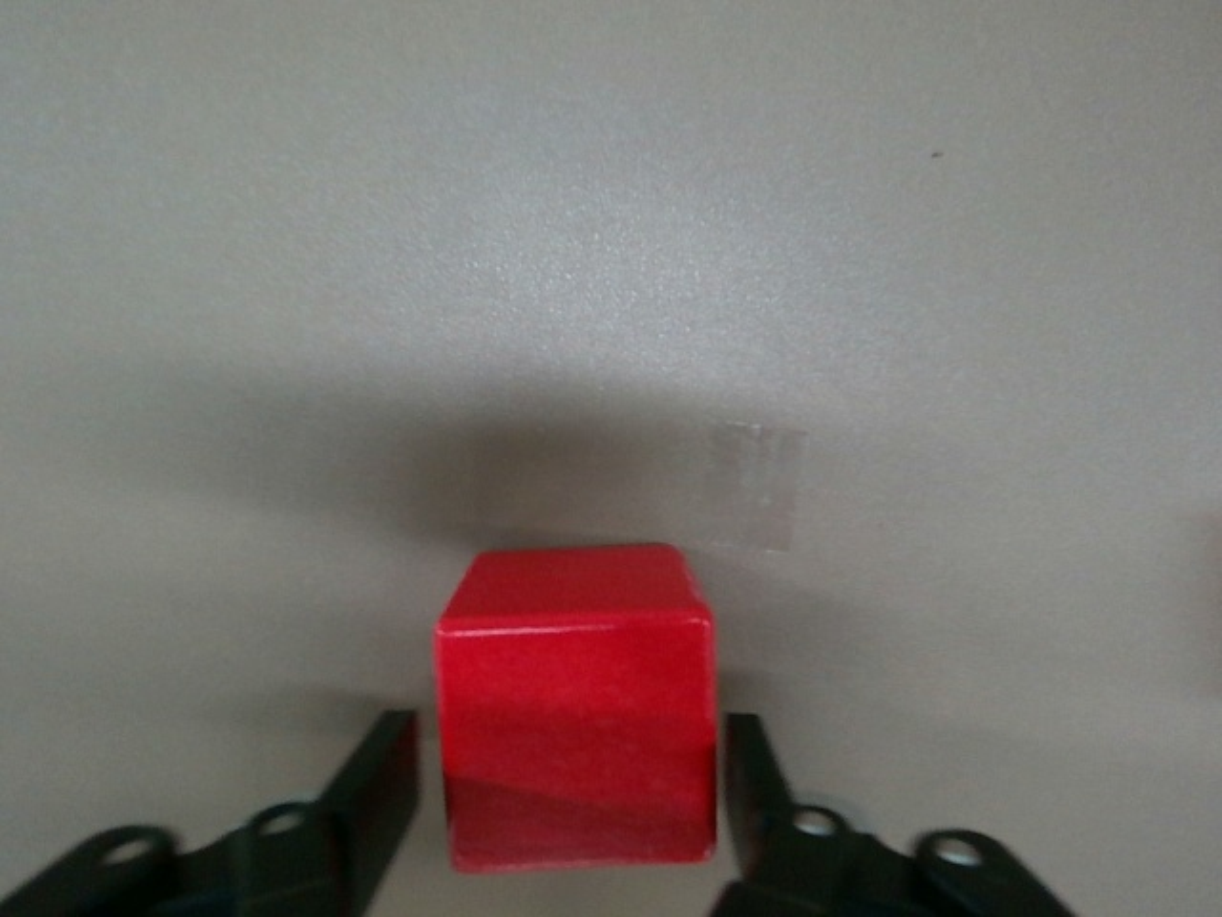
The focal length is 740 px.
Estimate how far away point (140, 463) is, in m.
0.17
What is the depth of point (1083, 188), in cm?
17.0
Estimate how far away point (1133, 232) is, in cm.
17.2
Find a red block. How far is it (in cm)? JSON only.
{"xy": [575, 654], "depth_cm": 13.2}
